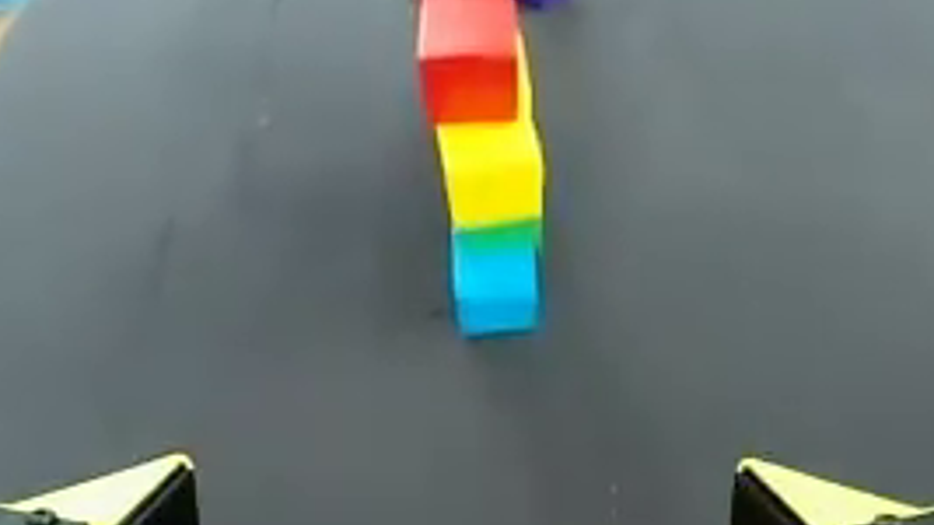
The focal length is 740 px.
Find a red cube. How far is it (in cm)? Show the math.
Pixel: (470, 29)
Endpoints: (417, 59), (515, 53)
Size in pixels = √((515 − 417)² + (59 − 53)²) = 98 px
True size ≈ 2.9 cm
Distance = focal length × true size ÷ size in pixels = 740 × 2.9 ÷ 98 = 21.9 cm
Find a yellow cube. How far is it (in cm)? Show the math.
Pixel: (491, 159)
Endpoints: (486, 125), (502, 222)
Size in pixels = √((502 − 486)² + (222 − 125)²) = 98 px
True size ≈ 3.2 cm
Distance = focal length × true size ÷ size in pixels = 740 × 3.2 ÷ 98 = 24.2 cm
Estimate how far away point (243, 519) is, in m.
0.248
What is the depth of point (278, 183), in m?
0.344
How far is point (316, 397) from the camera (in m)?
0.278
